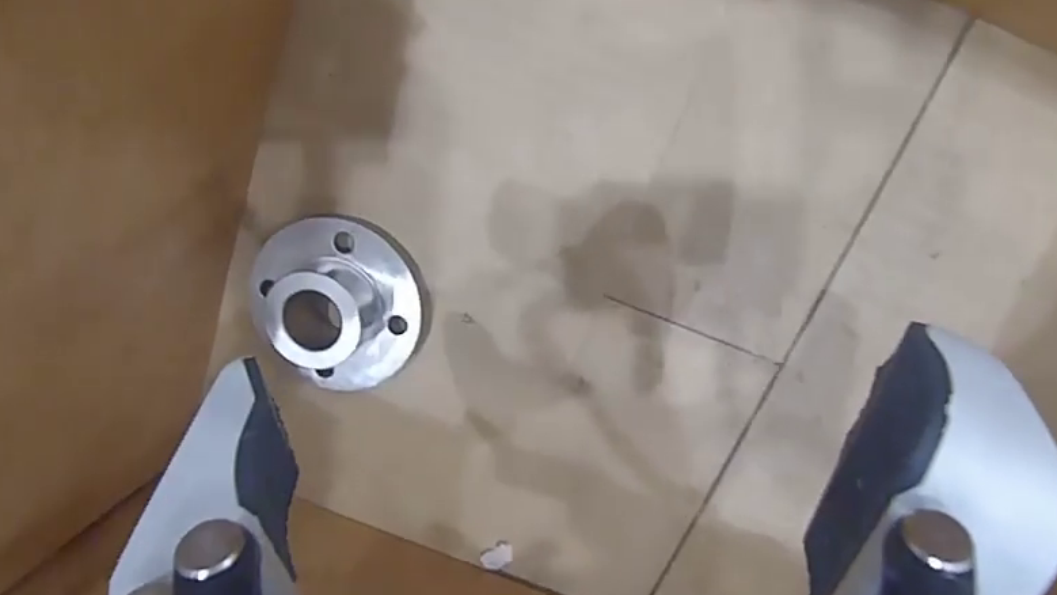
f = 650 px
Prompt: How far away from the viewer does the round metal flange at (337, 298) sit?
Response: 19.1 cm.

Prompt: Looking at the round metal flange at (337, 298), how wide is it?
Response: 5.6 cm.

